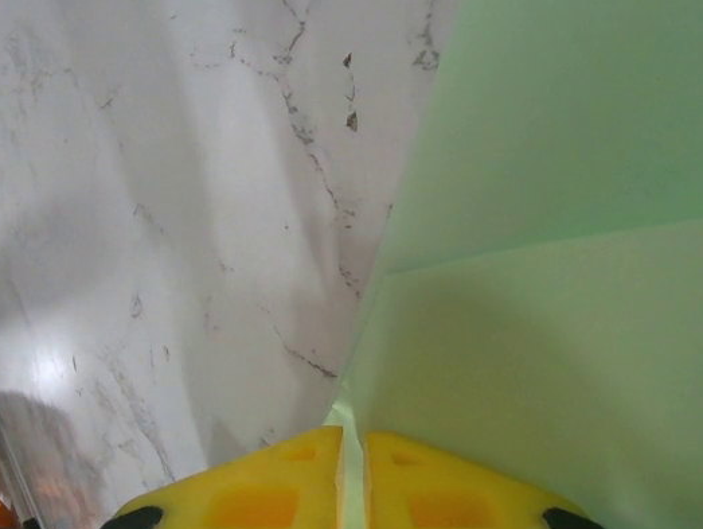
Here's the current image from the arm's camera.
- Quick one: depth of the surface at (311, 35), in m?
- 0.094 m.
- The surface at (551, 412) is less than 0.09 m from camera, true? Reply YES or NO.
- YES.
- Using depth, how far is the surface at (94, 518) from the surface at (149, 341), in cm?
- 18.2 cm.
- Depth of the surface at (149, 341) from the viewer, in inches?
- 7.2 in.
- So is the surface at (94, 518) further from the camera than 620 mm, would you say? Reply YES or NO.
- NO.
